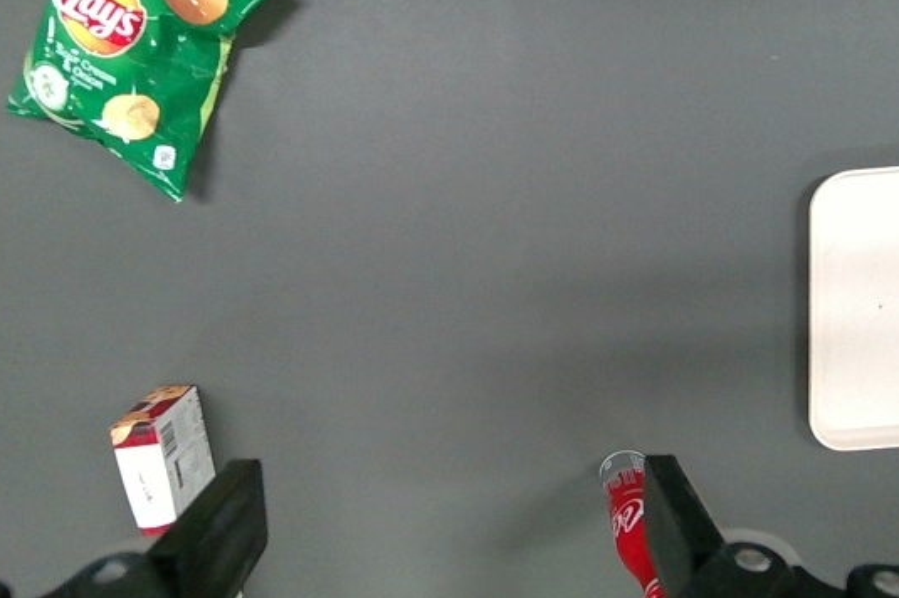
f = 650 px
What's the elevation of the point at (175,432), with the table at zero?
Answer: About 5.2 cm
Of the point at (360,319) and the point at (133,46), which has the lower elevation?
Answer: The point at (360,319)
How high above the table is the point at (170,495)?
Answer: About 7.7 cm
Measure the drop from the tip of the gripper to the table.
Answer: About 43.3 cm
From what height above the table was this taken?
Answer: About 58.3 cm
